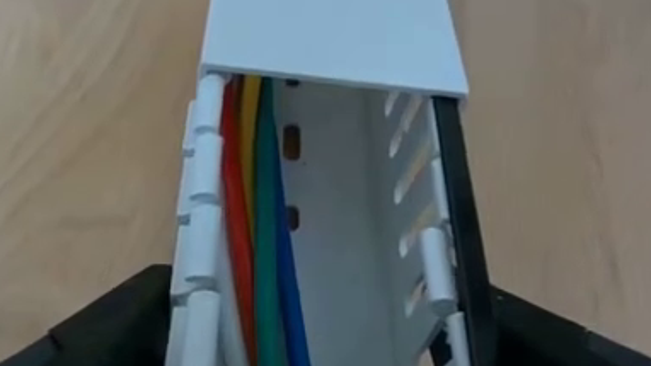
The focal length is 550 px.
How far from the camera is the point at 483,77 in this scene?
0.192 metres

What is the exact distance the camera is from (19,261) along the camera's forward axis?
4.71 inches

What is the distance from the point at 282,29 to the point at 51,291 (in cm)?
7.7

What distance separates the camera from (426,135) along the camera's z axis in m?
0.106

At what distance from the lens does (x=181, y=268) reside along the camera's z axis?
82mm

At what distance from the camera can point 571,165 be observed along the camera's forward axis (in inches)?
6.95

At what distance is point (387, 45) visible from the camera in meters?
0.107

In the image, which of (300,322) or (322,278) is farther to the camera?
(322,278)

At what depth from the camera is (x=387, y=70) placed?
0.104 metres

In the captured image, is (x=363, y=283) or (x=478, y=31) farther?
(x=478, y=31)

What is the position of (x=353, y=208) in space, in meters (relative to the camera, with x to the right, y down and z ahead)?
(0.007, 0.006, 0.140)

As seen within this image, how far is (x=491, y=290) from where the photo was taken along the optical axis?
3.65 inches

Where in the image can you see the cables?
[268, 358]

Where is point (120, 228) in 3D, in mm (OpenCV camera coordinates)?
(-51, 11, 130)

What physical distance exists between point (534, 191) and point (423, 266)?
85 mm

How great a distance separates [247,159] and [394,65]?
3.3 centimetres

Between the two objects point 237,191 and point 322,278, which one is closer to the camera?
point 237,191

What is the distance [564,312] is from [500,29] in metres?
0.109
